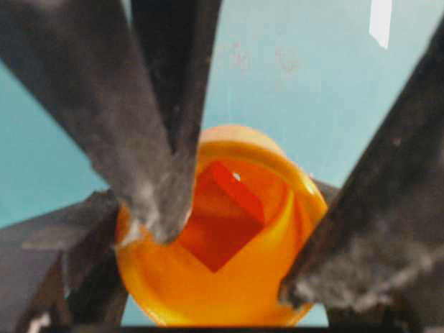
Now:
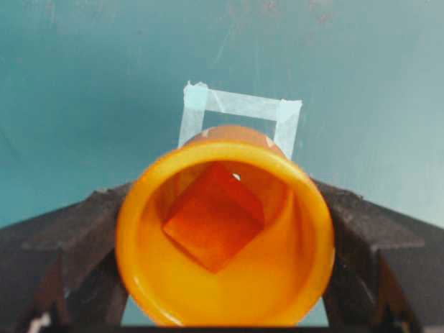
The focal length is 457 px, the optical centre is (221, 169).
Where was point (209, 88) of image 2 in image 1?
hidden
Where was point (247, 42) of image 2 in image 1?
[219, 90]
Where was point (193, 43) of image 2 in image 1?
hidden
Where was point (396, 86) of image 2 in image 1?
[361, 126]
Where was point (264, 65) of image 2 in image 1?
[236, 110]
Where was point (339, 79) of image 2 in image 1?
[307, 121]
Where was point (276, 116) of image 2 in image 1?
hidden
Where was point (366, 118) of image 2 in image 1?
[334, 157]
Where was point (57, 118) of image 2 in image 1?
[40, 165]
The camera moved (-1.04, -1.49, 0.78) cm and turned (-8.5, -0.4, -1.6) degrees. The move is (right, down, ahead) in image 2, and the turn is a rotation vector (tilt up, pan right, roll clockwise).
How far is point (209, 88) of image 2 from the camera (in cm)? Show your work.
Same point in image 1: hidden, so can't triangulate
Depth by eye ~ 23.0 cm
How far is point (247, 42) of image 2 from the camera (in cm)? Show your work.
Same point in image 1: (219, 90)
Lens distortion: small
Without the rotation = (219, 90) rotated by (8.5, 0.4, 1.6) degrees = (225, 18)
Shift in y = 18 - 42 = -24 px
Pixels from centre = 18 - 169 = -151 px
Depth = (focal length * move down - pixels from centre * move ahead) / shift = (457 * (-1.49) - (-151) * 0.78) / (-24) = (-680.93 - (-117.78)) / (-24) = -563.15 / (-24) = 23.5 cm
